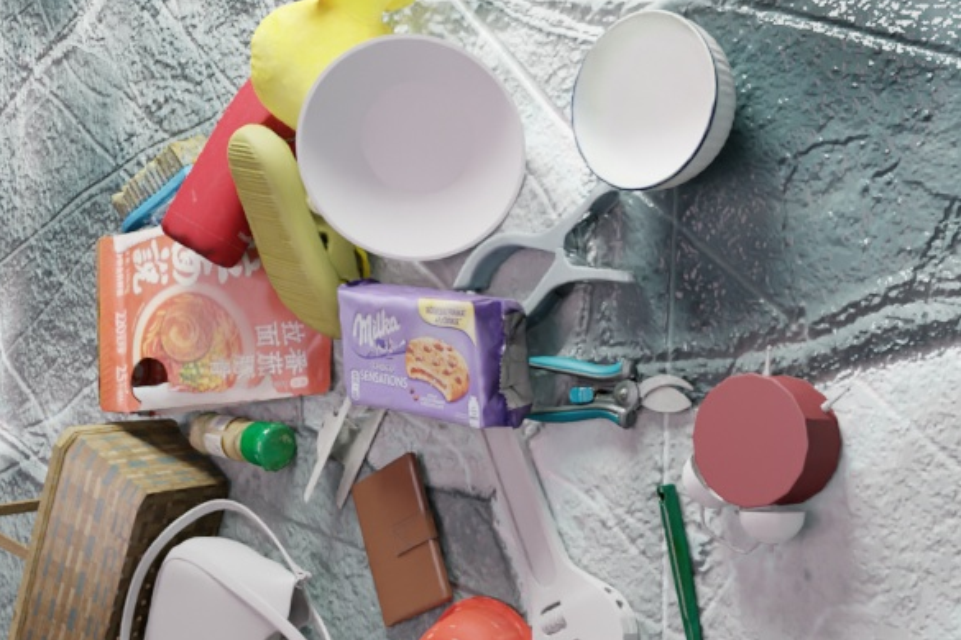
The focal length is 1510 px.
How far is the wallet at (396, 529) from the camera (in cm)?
119.5
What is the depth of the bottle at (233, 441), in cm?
132.3
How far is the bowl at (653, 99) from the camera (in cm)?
99.7
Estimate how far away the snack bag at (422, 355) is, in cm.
112.3
